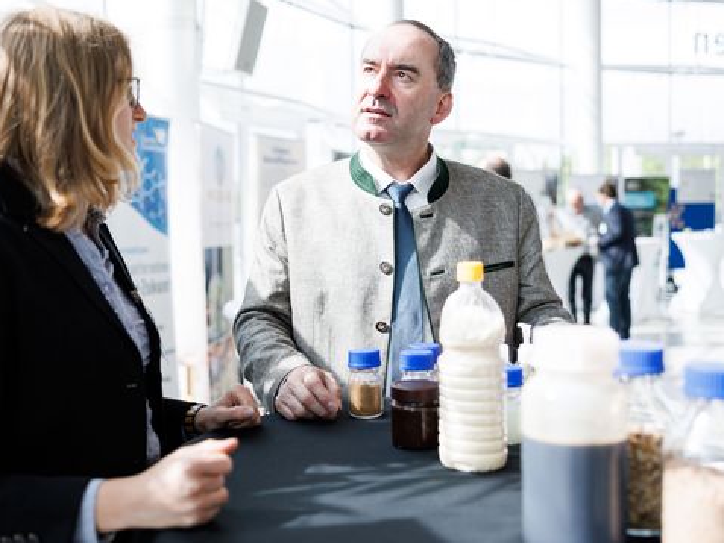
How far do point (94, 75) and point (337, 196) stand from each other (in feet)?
3.19

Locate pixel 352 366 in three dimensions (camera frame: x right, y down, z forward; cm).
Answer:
(-2, 16, 150)

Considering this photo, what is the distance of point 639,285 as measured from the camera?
10945mm

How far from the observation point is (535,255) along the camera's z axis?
2173 millimetres

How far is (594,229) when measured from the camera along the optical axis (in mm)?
9883

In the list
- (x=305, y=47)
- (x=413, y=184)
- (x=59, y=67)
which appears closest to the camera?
(x=59, y=67)

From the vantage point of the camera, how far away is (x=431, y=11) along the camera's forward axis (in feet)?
39.4

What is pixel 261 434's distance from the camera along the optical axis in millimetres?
1512

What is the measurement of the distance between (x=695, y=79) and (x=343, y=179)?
1480 cm

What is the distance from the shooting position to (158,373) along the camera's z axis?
4.72ft

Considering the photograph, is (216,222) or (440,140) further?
(440,140)

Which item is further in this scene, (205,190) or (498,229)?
(205,190)

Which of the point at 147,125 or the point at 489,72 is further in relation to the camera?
the point at 489,72

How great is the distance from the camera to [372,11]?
938 centimetres

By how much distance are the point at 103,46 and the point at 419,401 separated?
2.33 feet

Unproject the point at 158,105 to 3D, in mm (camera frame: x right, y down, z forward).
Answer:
(-1158, -948, 4877)

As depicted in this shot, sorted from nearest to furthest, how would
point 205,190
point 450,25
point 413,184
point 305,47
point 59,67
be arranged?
point 59,67 → point 413,184 → point 205,190 → point 305,47 → point 450,25

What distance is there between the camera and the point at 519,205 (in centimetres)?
222

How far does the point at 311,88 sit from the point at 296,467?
27.9ft

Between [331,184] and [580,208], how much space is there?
8.19 meters

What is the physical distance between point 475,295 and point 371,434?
1.23ft

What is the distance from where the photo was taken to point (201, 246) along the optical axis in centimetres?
514

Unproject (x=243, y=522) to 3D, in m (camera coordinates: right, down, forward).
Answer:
(-0.15, 0.31, 1.07)
